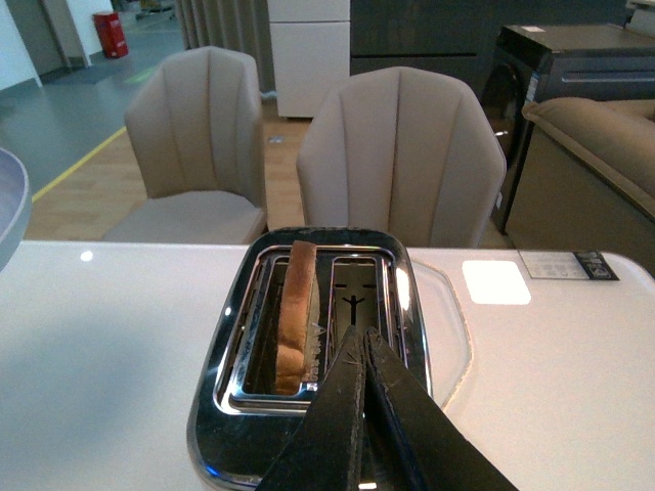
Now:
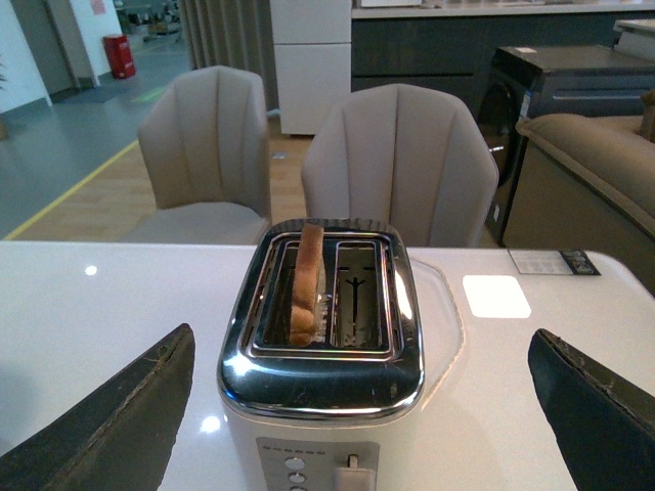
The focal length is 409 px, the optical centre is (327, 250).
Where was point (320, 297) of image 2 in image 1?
[312, 330]
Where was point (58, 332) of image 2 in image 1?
[30, 345]
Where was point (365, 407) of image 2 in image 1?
[362, 482]
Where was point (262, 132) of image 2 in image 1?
[256, 117]
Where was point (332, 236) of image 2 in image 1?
[327, 250]
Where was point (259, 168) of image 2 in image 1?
[253, 156]
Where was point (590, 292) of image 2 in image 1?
[607, 298]
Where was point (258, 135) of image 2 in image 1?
[251, 121]
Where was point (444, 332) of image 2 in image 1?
[450, 346]
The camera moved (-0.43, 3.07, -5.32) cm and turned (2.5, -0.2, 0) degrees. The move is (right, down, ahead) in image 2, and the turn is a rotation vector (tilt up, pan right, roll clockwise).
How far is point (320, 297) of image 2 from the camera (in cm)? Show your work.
Match in image 1: (312, 330)
Lens distortion: small
Corrected for the turn = (312, 330) rotated by (-2.5, 0.2, 0) degrees = (313, 349)
Parallax in y = 349 − 297 = 52 px
Pixels from centre = 349 − 250 = 99 px
Depth = (focal length × move down − pixels from centre × move ahead) / parallax = (409 × 3.07 − 99 × (-5.32)) / 52 = (1255.63 − (-526.68)) / 52 = 1782.31 / 52 = 34.3 cm
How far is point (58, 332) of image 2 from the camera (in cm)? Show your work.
Match in image 1: (30, 345)
Lens distortion: small
Corrected for the turn = (30, 345) rotated by (-2.5, 0.2, 0) degrees = (29, 364)
Parallax in y = 364 − 332 = 32 px
Pixels from centre = 364 − 250 = 114 px
Depth = (focal length × move down − pixels from centre × move ahead) / parallax = (409 × 3.07 − 114 × (-5.32)) / 32 = (1255.63 − (-606.48)) / 32 = 1862.11 / 32 = 58.2 cm
